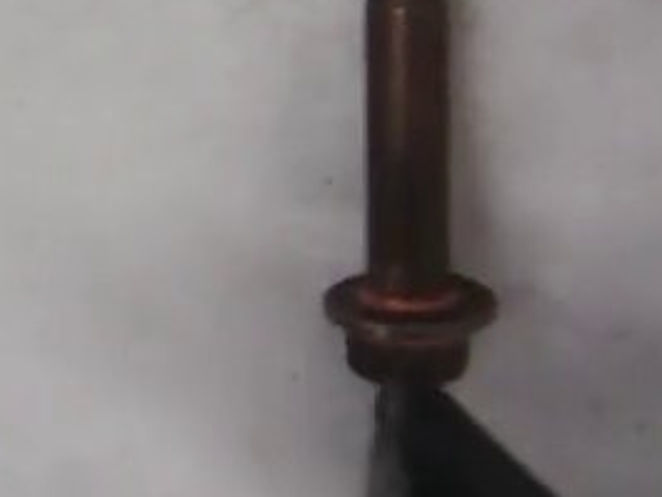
Let me know the depth of the surface at [608, 435]. (in centimeters) Digits only. -> 16.0
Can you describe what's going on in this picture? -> A reddish-brown metal piece with a long shaft and a flanged end sits against a plain pale grey background. A dark, tapered tip reaches in from the bottom edge and meets its lower end. The picture is a bit blurry, and the pale background has a few small dark specks.
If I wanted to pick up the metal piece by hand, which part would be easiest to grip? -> The long, straight shaft.
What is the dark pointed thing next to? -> It is right at the lower end of the metal piece, just below its head.
